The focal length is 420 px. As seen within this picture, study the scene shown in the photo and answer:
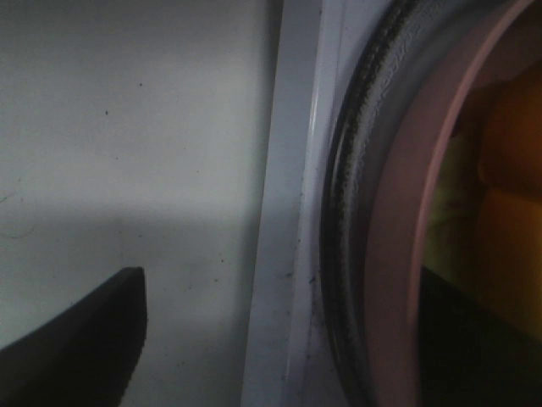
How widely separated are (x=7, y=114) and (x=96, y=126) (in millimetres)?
27

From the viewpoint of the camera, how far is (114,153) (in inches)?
6.20

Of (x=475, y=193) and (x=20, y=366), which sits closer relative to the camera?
(x=20, y=366)

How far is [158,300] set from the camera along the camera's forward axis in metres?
0.168

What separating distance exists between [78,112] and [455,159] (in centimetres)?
13.0

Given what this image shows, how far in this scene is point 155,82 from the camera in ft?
0.533

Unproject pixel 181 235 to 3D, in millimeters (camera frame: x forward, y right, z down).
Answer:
(170, -36, 19)

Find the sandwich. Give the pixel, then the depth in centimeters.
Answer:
(509, 170), 12.8 centimeters

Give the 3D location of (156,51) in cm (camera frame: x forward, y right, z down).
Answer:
(16.2, -4.4, -5.2)

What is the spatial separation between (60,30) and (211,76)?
0.055 metres

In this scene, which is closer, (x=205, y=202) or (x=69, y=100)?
(x=69, y=100)

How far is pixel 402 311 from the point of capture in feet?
0.321

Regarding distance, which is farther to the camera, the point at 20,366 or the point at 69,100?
the point at 69,100

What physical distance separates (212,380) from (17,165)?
114 millimetres

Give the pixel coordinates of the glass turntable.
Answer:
(352, 212)

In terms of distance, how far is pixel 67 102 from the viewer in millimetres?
150

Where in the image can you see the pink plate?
(399, 254)

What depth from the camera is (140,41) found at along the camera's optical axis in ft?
0.523

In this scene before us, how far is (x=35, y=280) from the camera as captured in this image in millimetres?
148

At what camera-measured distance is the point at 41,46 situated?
145 mm
